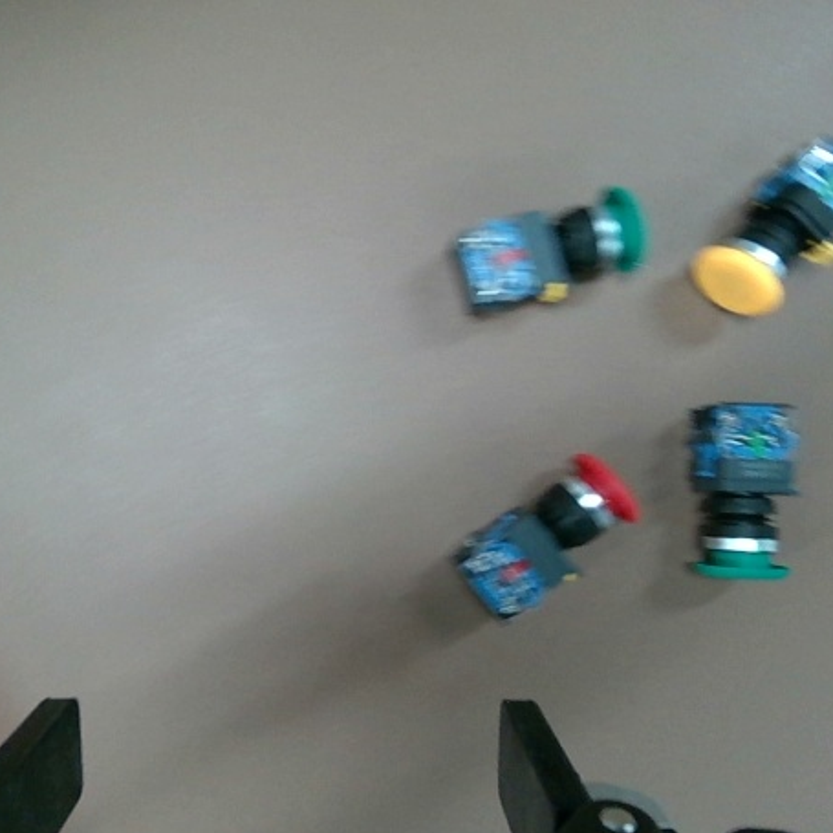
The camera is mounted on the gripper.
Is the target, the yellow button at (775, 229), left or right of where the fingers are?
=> Right, no doubt.
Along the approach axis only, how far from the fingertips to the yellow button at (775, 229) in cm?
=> 15.8 centimetres from the fingertips.
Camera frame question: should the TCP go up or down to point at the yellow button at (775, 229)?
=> Head up to aim at the yellow button at (775, 229).
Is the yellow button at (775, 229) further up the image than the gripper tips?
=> Yes.
